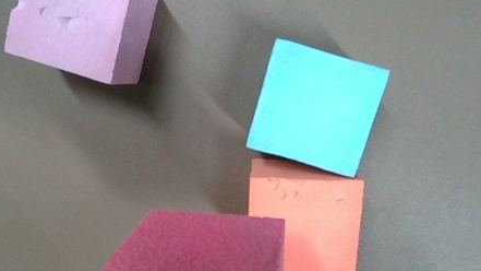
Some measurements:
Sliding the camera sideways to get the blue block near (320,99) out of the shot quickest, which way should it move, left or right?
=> left
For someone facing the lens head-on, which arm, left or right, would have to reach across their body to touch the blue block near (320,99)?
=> right
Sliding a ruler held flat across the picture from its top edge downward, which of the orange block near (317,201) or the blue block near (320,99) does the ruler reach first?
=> the blue block
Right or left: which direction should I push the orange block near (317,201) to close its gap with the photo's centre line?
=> left
